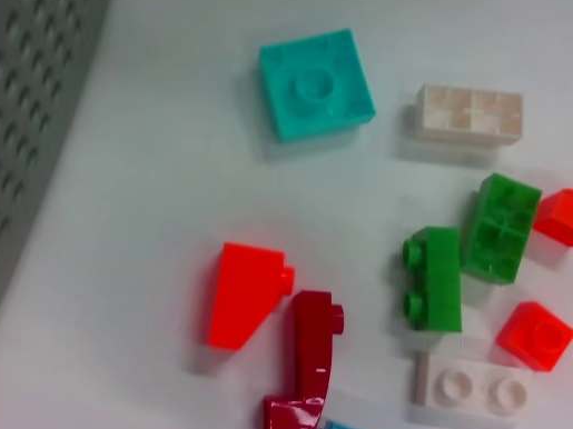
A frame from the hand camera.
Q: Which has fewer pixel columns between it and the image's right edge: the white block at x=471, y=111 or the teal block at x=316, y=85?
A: the white block
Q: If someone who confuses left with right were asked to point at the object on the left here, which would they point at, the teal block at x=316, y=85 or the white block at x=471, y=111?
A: the white block
